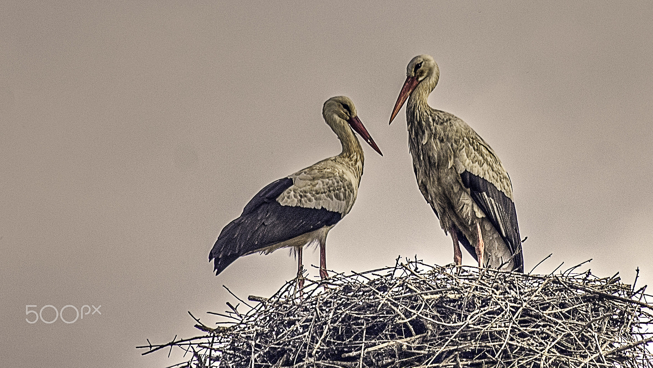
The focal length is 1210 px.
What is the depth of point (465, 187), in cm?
404.0
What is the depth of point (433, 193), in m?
4.114
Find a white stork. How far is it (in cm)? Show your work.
Position in the image: (460, 175)
Edges: (407, 67), (507, 268)
Size in the image = √((507 − 407)² + (268 − 67)²) = 225 px
Actual size ≈ 76.0 cm
Depth = focal length × actual size / size in the image = 1210 × 76.0 / 225 = 408.7 cm
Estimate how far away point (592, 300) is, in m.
3.301
